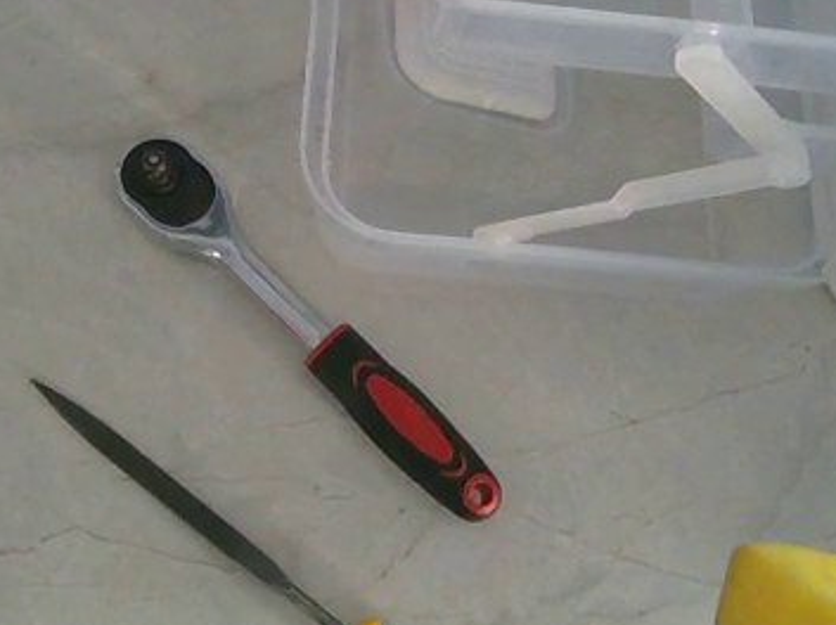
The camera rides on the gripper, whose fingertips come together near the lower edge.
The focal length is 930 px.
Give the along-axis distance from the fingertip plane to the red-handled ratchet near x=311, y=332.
0.169 meters
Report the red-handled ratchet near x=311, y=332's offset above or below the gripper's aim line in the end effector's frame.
down 0.072 meters
